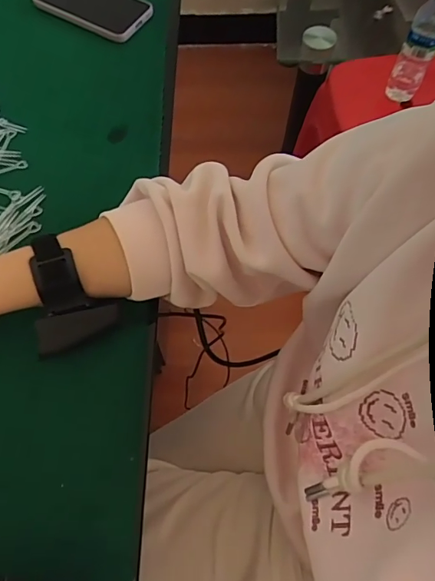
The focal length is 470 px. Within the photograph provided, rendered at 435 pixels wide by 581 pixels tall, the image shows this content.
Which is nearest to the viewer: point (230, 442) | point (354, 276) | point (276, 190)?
point (354, 276)

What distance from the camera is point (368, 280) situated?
0.311 m

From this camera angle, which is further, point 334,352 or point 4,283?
point 4,283

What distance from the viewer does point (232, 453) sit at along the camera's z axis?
1.994ft

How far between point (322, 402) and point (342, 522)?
0.077 m

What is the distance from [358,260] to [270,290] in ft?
0.436

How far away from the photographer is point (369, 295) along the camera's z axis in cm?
30.7

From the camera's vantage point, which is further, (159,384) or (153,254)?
(159,384)

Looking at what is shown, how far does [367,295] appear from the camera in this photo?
0.308 meters

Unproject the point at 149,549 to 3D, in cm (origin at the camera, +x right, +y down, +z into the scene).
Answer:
(-7.2, 27.2, 51.1)

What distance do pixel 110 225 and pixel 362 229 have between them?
213mm

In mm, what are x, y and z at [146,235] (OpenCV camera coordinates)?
(-62, -48, 405)

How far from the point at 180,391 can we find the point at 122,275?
0.738 m

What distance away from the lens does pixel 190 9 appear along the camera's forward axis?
5.011ft

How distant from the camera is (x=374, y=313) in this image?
30.2 cm

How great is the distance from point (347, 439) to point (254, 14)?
159.2cm

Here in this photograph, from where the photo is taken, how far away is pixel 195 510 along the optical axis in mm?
537

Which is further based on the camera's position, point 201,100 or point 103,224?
point 201,100

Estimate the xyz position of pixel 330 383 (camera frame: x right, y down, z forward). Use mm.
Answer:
(79, 65, 339)

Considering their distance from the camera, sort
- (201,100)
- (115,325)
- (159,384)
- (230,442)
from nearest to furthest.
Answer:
1. (115,325)
2. (230,442)
3. (159,384)
4. (201,100)

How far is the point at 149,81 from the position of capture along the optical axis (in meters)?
0.598

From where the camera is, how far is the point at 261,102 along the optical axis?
1.566m

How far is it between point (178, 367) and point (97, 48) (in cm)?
72.1
